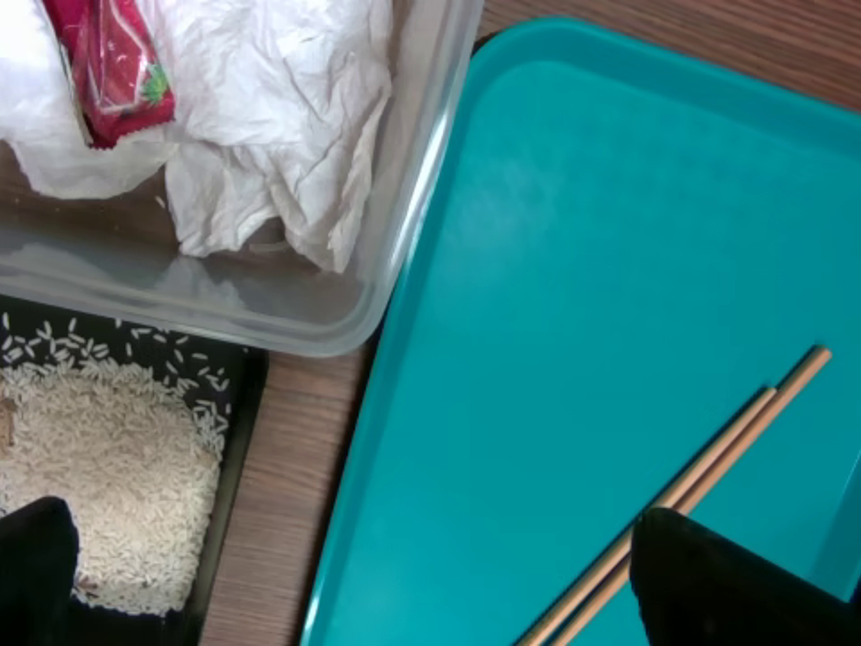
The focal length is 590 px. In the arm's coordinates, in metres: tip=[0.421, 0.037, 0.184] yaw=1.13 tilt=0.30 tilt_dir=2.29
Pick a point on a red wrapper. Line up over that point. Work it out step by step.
Red wrapper: at (126, 99)
Going straight down, the gripper lands at: (307, 325)
Error right in the picture ≈ -0.069 m
Error up in the picture ≈ 0.095 m
Picture right, in the arm's axes = (cos(yaw), sin(yaw)) = (cos(1.13), sin(1.13)) = (0.427, 0.904)
Picture up, in the arm's axes = (-sin(yaw), cos(yaw)) = (-0.904, 0.427)
Move = error right × picture right + error up × picture up = -0.069 × (0.427, 0.904) + 0.095 × (-0.904, 0.427) = (-0.115, -0.022) m
Goal = tip + move = (0.421, 0.037) + (-0.115, -0.022) = (0.306, 0.015) m
Distance to move = √((-0.115)² + (-0.022)²) = 0.117 m
Lined up to begin with (within 0.02 m)? 0.117 ≥ 0.02, so no
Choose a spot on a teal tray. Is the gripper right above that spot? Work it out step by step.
Teal tray: at (675, 230)
Going straight down, the gripper lands at: (307, 325)
Error right in the picture ≈ 0.183 m
Error up in the picture ≈ 0.046 m
Picture right, in the arm's axes = (cos(yaw), sin(yaw)) = (cos(1.13), sin(1.13)) = (0.427, 0.904)
Picture up, in the arm's axes = (-sin(yaw), cos(yaw)) = (-0.904, 0.427)
Move = error right × picture right + error up × picture up = 0.183 × (0.427, 0.904) + 0.046 × (-0.904, 0.427) = (0.037, 0.185) m
Goal = tip + move = (0.421, 0.037) + (0.037, 0.185) = (0.458, 0.222) m
Distance to move = √(0.037² + 0.185²) = 0.189 m
Lined up (within 0.02 m)? 0.189 ≥ 0.02, so no
